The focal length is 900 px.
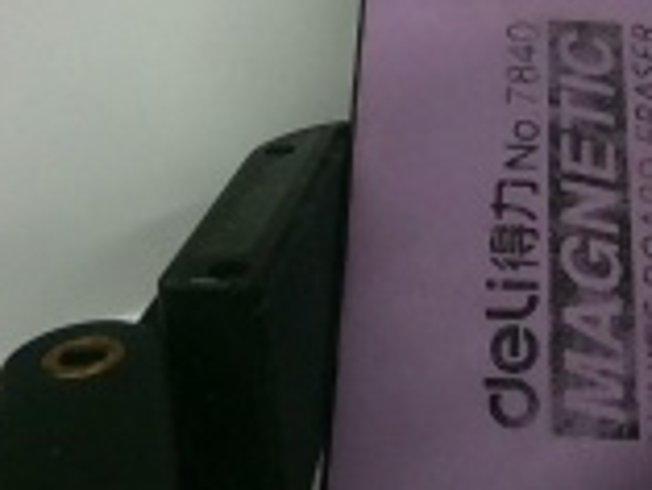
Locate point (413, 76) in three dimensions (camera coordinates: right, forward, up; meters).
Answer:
(0.009, 0.090, 0.017)

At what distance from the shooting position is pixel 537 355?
0.080 m

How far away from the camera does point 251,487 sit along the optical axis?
0.075 meters

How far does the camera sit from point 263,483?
7.5 cm

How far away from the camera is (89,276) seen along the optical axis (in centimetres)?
14.3

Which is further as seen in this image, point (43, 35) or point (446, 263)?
point (43, 35)

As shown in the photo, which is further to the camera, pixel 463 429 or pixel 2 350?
pixel 2 350

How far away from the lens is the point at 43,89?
155mm

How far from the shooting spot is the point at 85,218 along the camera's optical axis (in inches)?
5.74

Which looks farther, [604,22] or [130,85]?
[130,85]

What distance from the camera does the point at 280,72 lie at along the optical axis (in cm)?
15.1

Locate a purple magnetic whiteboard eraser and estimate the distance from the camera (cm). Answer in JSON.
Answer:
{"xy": [575, 267], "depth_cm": 8.2}

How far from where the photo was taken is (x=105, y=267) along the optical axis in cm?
14.3

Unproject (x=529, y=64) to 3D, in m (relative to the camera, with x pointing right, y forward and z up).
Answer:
(0.021, 0.088, 0.018)

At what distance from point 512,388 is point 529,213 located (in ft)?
0.054

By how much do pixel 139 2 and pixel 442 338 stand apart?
0.332ft

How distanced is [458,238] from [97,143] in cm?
8.3
